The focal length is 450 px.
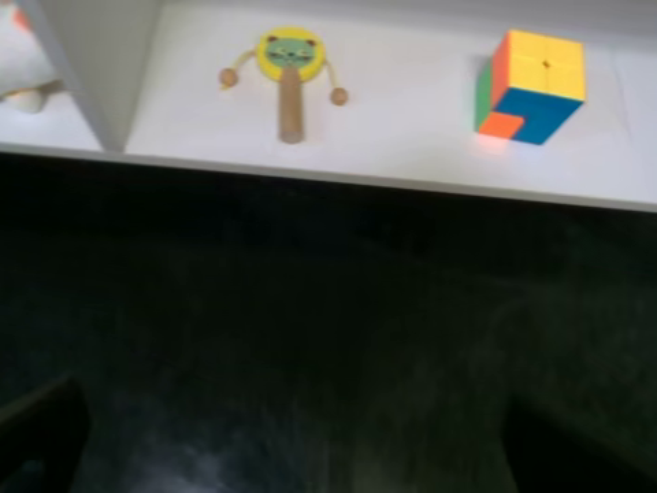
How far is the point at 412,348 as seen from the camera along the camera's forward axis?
357mm

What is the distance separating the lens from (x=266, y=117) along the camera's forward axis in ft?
1.110

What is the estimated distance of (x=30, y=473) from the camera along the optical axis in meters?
0.076

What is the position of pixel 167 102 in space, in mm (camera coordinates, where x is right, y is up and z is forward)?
(-122, 109, 332)

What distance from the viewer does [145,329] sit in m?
0.344

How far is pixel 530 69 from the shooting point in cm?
31.9

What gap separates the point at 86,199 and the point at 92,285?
0.077 meters

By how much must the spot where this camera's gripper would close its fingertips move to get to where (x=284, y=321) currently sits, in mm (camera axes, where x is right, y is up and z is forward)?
(-31, -29, 257)

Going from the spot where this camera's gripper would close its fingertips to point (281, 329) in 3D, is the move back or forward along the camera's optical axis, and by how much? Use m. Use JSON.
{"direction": "forward", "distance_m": 0.255}

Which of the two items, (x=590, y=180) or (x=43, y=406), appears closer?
(x=43, y=406)

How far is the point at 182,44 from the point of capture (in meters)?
0.353

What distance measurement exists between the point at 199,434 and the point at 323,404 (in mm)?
95

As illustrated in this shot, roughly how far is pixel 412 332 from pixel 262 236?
14.6 centimetres

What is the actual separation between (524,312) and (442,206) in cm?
11.0

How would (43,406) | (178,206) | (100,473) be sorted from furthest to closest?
(178,206)
(100,473)
(43,406)

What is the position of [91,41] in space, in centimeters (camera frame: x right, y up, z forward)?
(-16.0, 13.8, 29.2)

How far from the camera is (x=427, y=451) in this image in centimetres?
33.4

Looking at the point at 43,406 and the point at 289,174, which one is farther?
the point at 289,174

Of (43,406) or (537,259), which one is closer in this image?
(43,406)

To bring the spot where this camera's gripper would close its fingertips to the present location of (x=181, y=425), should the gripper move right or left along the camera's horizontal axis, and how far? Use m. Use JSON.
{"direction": "left", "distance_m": 0.104}

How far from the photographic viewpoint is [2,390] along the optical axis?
1.024 ft

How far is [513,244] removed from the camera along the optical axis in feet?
1.284

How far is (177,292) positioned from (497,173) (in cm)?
26.6

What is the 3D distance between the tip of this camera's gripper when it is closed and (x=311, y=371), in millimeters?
255

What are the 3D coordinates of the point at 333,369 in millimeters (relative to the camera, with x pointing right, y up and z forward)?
(3, -95, 346)

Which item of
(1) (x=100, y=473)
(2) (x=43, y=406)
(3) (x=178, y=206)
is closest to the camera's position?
(2) (x=43, y=406)

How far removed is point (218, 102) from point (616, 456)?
32.9 centimetres
